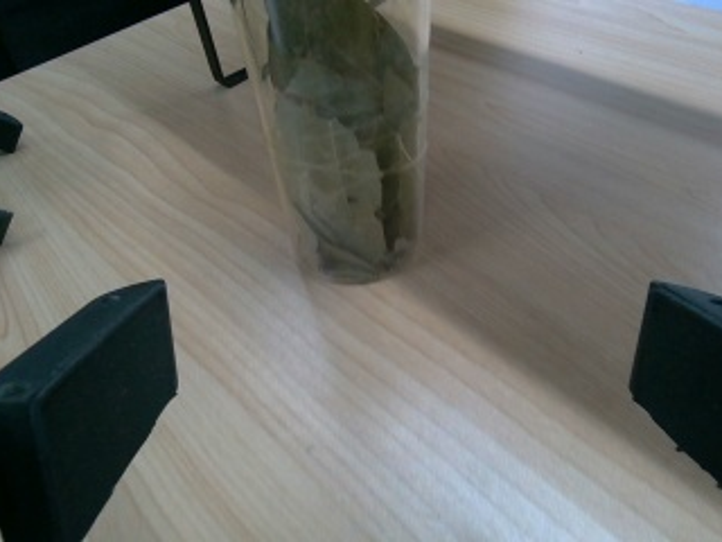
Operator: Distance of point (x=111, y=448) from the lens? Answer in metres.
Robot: 0.07 metres.
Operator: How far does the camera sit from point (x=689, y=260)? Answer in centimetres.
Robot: 22 centimetres.
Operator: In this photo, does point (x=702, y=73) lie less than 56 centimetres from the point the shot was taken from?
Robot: Yes.
